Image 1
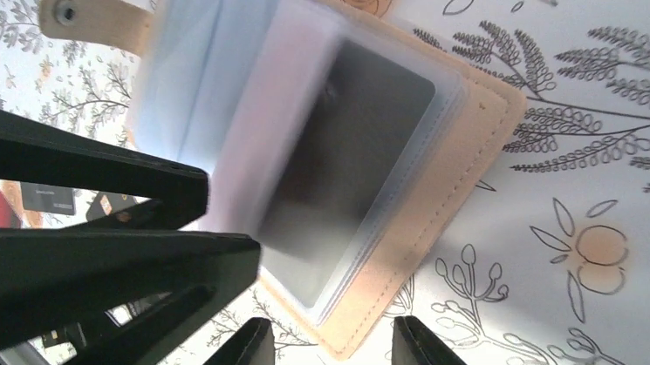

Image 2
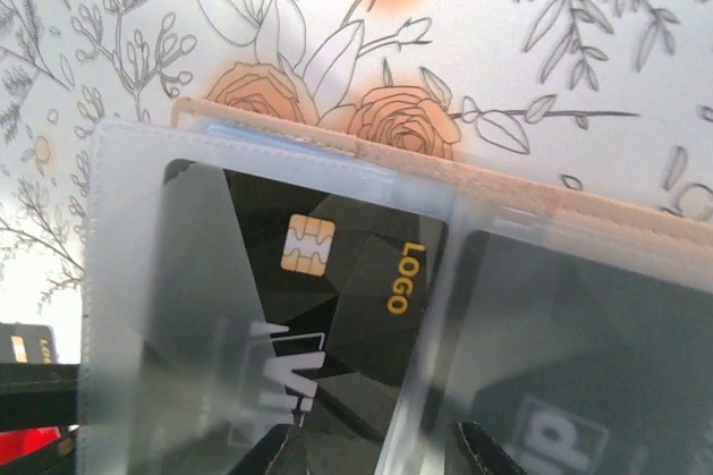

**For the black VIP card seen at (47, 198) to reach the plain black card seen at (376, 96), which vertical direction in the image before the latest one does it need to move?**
Up.

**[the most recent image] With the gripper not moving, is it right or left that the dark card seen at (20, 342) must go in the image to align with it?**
Right.

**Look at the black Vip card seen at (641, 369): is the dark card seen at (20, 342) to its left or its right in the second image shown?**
Left.

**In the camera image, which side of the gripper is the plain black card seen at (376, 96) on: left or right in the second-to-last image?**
Right.

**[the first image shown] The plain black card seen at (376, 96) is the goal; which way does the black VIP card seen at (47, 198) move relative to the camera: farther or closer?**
Closer.

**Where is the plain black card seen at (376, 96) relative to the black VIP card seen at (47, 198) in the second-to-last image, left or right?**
Right.

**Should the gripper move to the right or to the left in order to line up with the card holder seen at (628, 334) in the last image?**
Right.

